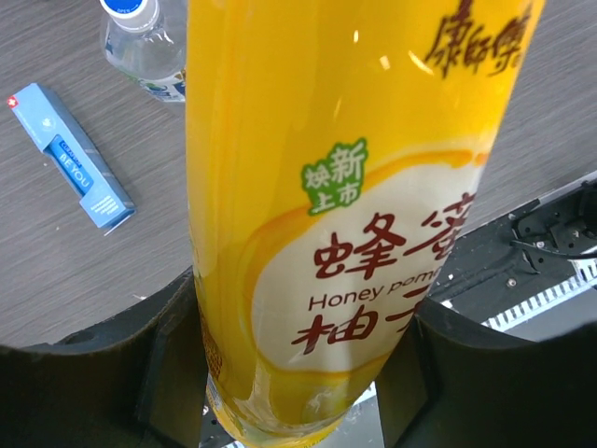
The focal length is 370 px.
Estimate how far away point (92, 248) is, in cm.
41.7
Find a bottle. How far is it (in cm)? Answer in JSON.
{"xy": [144, 32], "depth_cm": 22.9}
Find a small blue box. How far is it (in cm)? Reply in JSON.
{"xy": [57, 134], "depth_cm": 37.7}
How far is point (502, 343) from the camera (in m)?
0.07
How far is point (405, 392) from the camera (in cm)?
9.2
